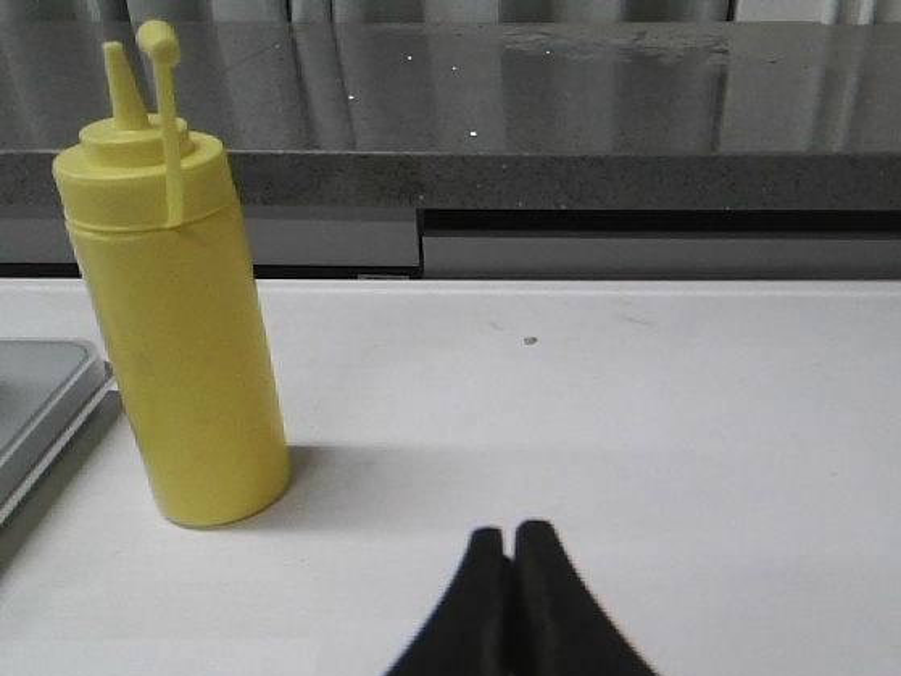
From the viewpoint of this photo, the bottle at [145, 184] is 28.2 cm away.
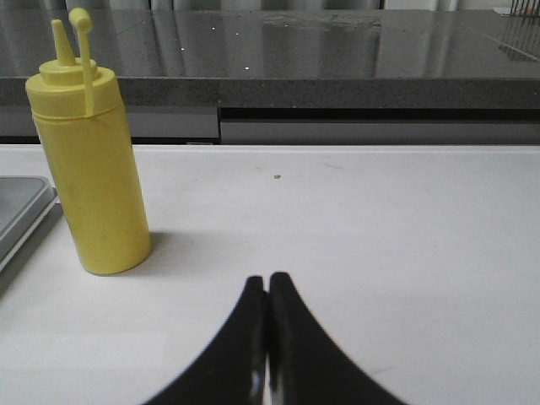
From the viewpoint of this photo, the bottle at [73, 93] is 27.9 cm away.
